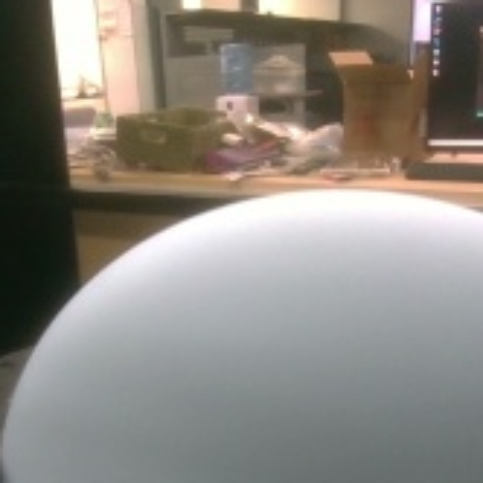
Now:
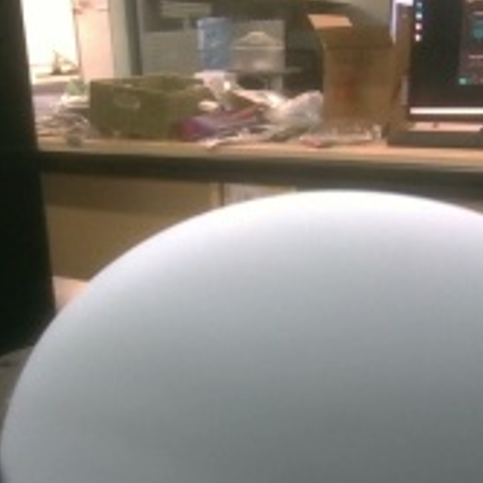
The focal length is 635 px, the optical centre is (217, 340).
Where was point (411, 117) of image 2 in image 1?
[430, 149]
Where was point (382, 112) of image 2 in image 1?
[401, 144]
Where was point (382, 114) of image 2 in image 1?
[401, 147]
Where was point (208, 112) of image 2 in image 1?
[230, 145]
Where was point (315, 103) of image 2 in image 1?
[335, 135]
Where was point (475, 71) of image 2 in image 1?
out of view
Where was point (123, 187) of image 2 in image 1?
[149, 217]
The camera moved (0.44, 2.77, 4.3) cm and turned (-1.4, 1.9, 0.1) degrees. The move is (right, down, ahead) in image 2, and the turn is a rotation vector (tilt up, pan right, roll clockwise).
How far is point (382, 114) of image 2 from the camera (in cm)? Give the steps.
Match in image 1: (401, 147)
Lens distortion: small
Corrected for the turn = (401, 147) rotated by (1.4, -1.9, -0.1) degrees = (379, 131)
Disparity in y = 131 − 114 = 17 px
Pixels from centre = 131 − 340 = -209 px
Depth = (focal length × move down − pixels from centre × move ahead) ÷ disparity = (635 × 2.77 − (-209) × 4.3) ÷ 17 = (1758.95 − (-898.7)) ÷ 17 = 2657.65 ÷ 17 = 156.3 cm
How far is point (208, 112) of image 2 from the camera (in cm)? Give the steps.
Match in image 1: (230, 145)
Lens distortion: small
Corrected for the turn = (230, 145) rotated by (1.4, -1.9, -0.1) degrees = (209, 128)
Disparity in y = 128 − 112 = 16 px
Pixels from centre = 128 − 340 = -212 px
Depth = (focal length × move down − pixels from centre × move ahead) ÷ disparity = (635 × 2.77 − (-212) × 4.3) ÷ 16 = (1758.95 − (-911.6)) ÷ 16 = 2670.55 ÷ 16 = 166.9 cm
